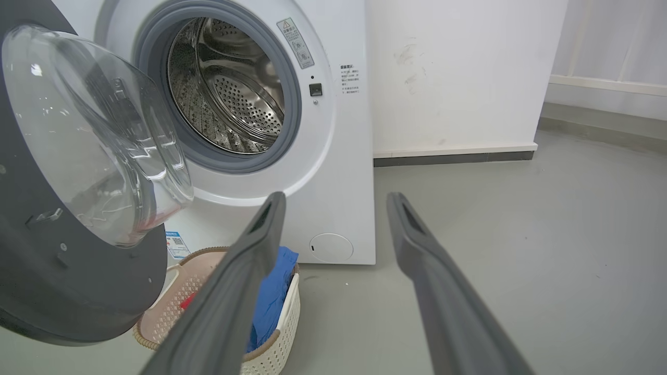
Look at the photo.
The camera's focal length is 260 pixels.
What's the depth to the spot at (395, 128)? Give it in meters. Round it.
I'd say 1.09 meters.

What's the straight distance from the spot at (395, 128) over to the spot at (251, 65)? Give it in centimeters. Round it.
Estimated: 61 centimeters.

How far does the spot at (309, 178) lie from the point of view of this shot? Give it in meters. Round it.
0.55 meters or so.

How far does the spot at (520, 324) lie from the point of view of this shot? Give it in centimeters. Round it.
Its depth is about 53 centimeters.

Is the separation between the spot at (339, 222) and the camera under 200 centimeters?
yes

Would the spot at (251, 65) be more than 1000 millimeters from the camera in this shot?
no

